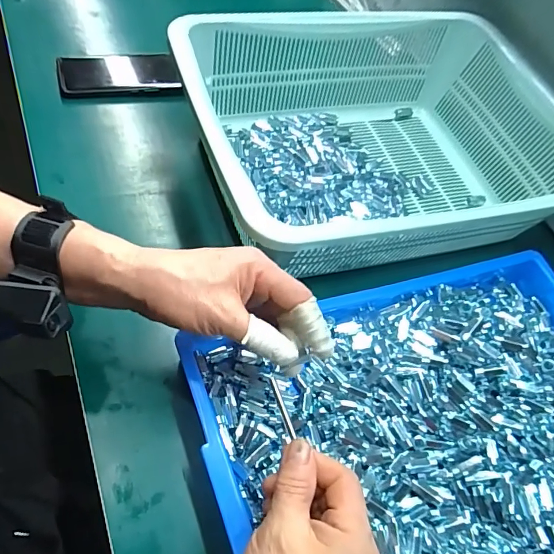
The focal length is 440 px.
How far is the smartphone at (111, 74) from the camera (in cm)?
58.3
